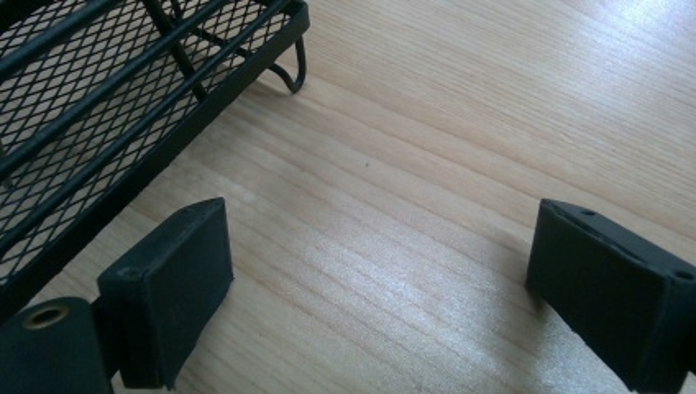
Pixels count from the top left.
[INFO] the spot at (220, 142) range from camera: 0.122 m
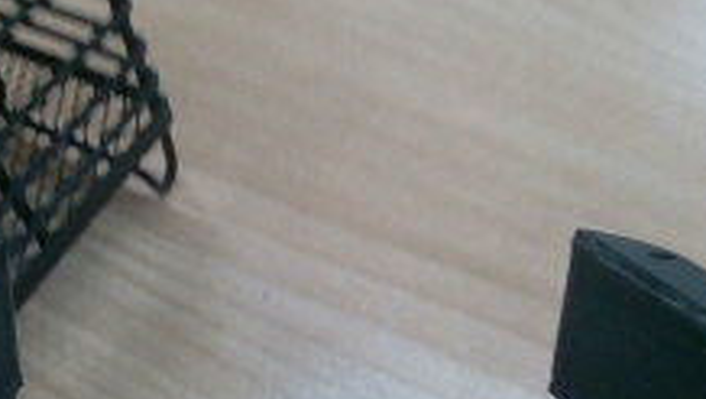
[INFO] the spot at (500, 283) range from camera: 0.167 m
